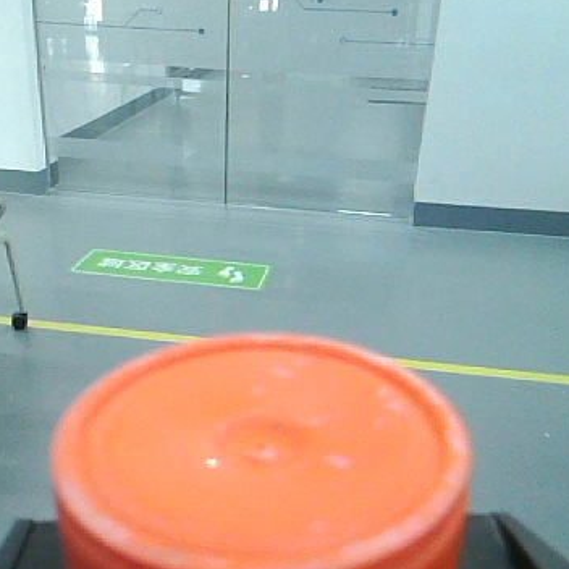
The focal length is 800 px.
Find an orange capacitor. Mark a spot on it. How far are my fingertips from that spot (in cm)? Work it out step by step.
Where the fingertips would meet: pixel (254, 549), depth ≈ 12.0 cm
Orange capacitor: pixel (262, 461), depth ≈ 8.4 cm
Ahead = object depth - fingertip depth = 8.4 - 12.0 = -3.6 cm
Right of the fingertips ≈ 0.1 cm
Down from the fingertips ≈ -1.8 cm
Distance = √(ahead² + right² + down²) = √((-3.6)² + 0.1² + (-1.8)²) = 4.0 cm
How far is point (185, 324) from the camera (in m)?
2.729
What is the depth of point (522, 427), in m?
2.176
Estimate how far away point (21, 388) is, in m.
2.289
